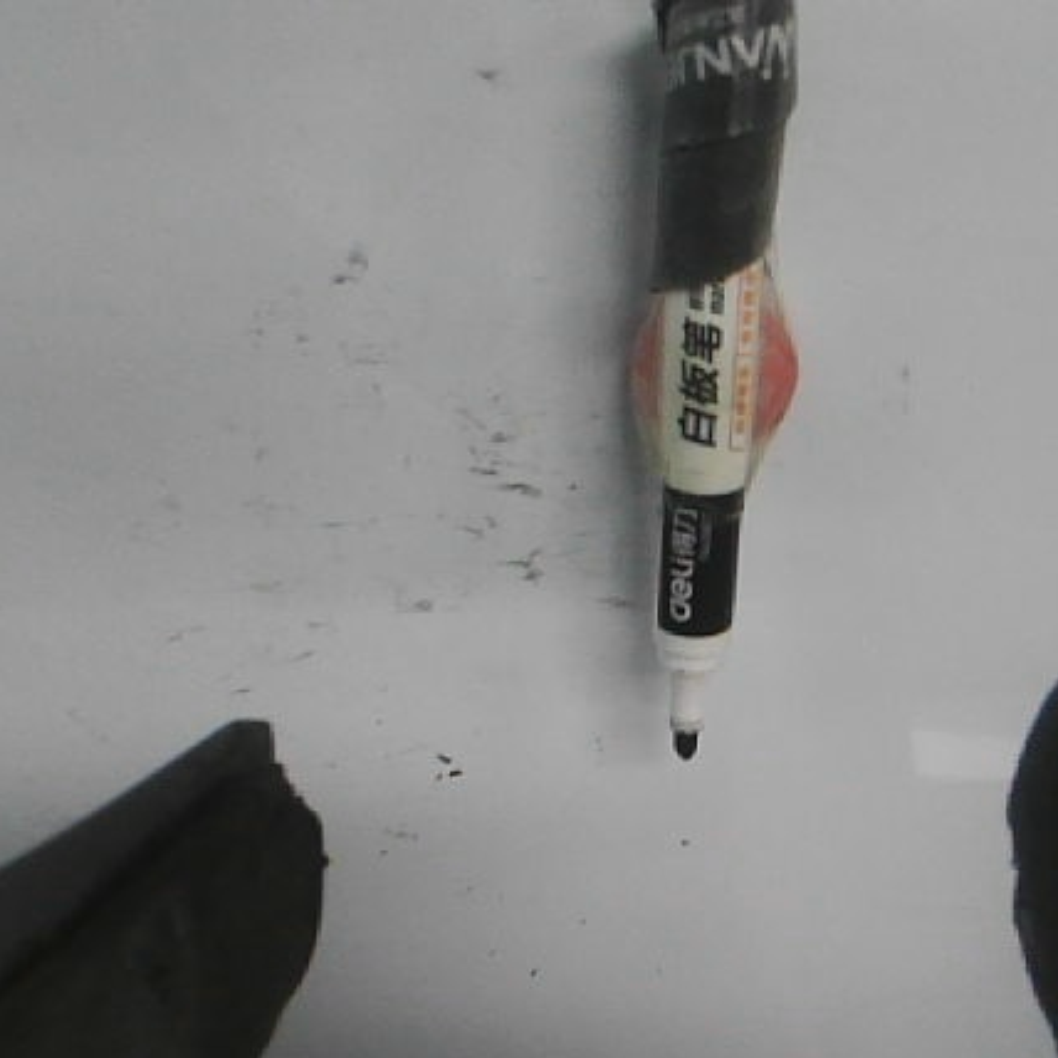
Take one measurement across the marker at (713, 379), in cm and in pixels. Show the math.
True span ≈ 2.8 cm
Opposite edges: (634, 379), (794, 379)
Apparent span = 794 - 634 = 160 px
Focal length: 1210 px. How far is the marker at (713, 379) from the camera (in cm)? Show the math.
Distance = focal length × true span / apparent span = 1210 × 2.8 / 160 = 21.2 cm
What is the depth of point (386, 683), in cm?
24.9
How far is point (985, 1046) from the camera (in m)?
0.299
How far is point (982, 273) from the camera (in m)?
0.217
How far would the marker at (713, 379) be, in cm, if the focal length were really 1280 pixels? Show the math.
Distance = focal length × true span / apparent span = 1280 × 2.8 / 160 = 22.4 cm
